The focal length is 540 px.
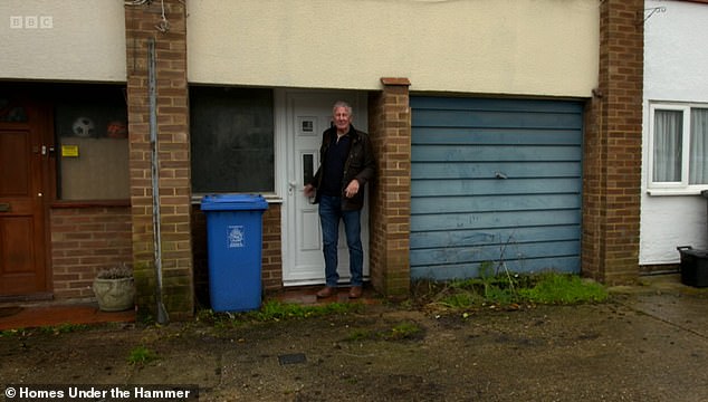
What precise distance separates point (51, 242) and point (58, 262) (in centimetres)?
21

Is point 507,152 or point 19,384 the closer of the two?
point 19,384

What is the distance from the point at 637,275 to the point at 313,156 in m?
3.89

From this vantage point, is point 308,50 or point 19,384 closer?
point 19,384

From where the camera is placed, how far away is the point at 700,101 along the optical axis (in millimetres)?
6391

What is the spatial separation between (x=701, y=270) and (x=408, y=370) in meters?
4.12

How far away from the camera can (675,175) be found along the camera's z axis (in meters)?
6.52

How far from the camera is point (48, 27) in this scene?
4.58 metres

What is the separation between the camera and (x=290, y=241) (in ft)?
18.8

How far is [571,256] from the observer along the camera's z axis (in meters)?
6.31

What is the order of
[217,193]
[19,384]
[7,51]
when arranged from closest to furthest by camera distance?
[19,384]
[7,51]
[217,193]

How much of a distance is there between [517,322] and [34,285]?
465cm

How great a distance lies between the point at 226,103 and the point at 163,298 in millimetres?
2016

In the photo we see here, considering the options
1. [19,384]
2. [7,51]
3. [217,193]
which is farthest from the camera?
[217,193]

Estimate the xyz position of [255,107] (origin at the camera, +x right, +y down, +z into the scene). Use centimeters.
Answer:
(-101, -95, 554)

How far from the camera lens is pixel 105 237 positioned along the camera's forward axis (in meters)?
5.38

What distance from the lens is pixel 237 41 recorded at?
16.2 feet

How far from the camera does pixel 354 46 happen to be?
17.2 feet

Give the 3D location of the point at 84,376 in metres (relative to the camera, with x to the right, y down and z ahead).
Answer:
(-1.81, 1.18, 3.63)

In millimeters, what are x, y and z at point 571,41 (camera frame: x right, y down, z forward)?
(2352, -1724, 5863)

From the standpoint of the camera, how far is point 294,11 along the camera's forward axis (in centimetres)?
507

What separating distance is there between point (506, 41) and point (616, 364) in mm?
3372
